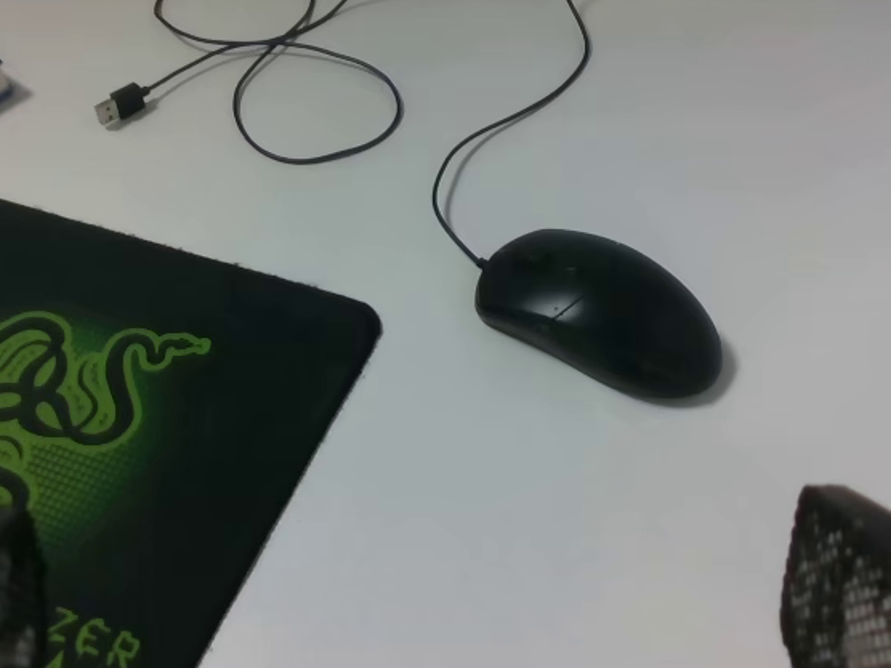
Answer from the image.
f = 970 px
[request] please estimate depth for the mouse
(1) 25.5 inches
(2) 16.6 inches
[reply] 2
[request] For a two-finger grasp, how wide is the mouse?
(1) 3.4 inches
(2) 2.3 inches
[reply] 2
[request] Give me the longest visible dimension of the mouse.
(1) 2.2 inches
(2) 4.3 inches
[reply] 2
